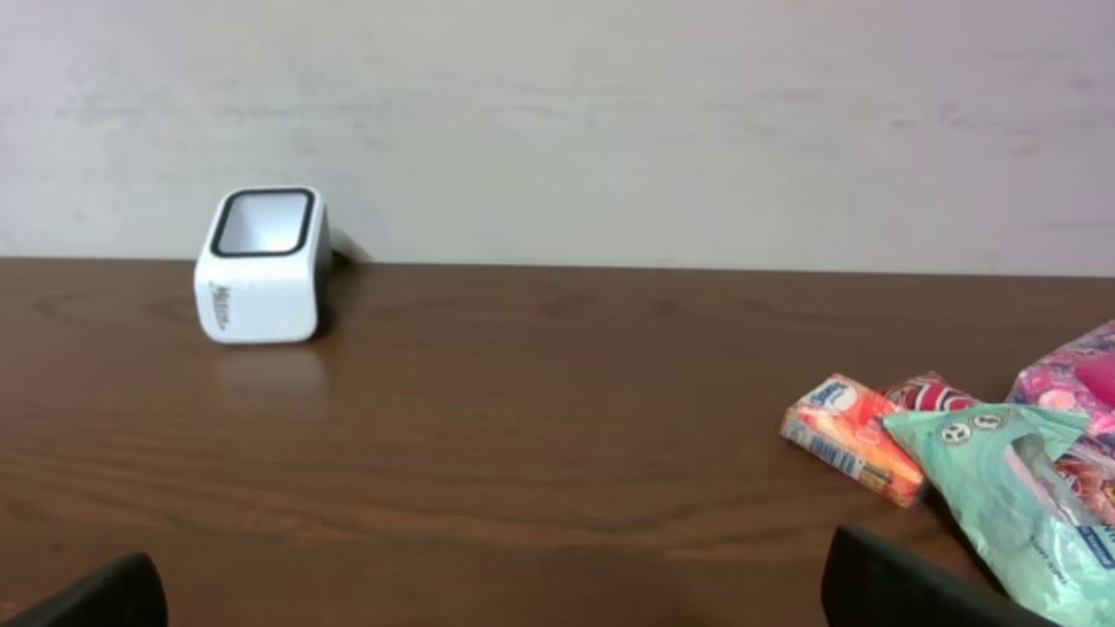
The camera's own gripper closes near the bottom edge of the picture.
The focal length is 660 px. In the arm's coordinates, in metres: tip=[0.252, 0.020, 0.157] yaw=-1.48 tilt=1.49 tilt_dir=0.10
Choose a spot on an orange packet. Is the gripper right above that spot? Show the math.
Orange packet: at (831, 426)
Spot straight below the gripper: below the image
Offset right in the image ~ 0.189 m
Offset up in the image ~ 0.230 m
Image right, in the arm's axes = (cos(yaw), sin(yaw)) = (cos(-1.48), sin(-1.48)) = (0.091, -0.996)
Image up, in the arm's axes = (-sin(yaw), cos(yaw)) = (0.996, 0.091)
Move = offset right * image right + offset up * image up = 0.189 * (0.091, -0.996) + 0.230 * (0.996, 0.091) = (0.246, -0.167) m
New position = tip + move = (0.252, 0.020) + (0.246, -0.167) = (0.498, -0.147) m
Length of the move = sqrt(0.246**2 + (-0.167)**2) = 0.297 m
Lined up (within 0.02 m)? 0.297 >= 0.02, so no
